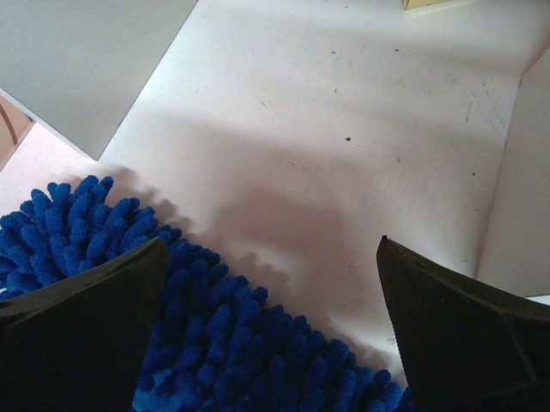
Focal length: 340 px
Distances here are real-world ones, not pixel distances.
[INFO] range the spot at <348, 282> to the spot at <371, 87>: 13 centimeters
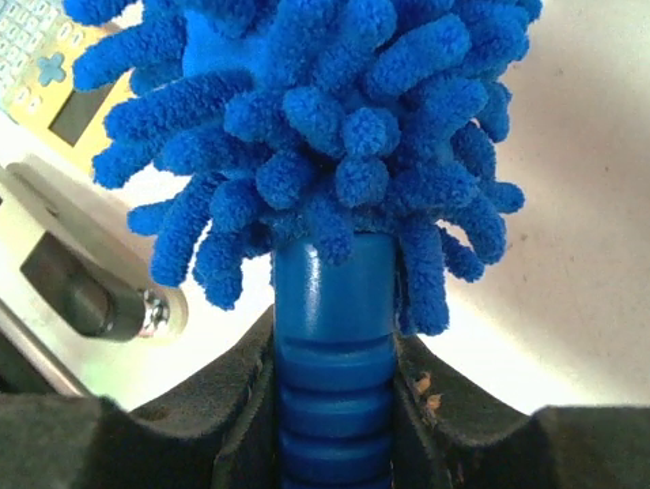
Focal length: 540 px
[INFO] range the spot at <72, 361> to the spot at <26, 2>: 22 centimeters
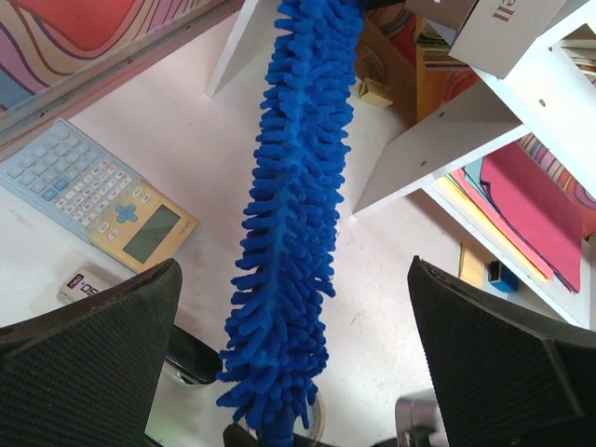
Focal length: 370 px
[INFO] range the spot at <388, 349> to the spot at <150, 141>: 37 centimeters
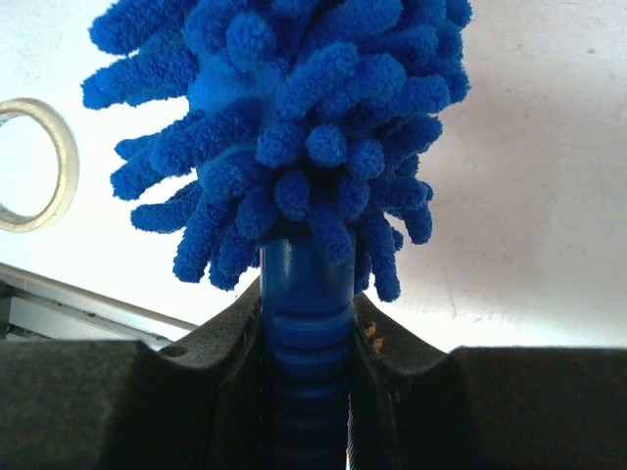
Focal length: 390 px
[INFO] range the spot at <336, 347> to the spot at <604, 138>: 20 centimeters
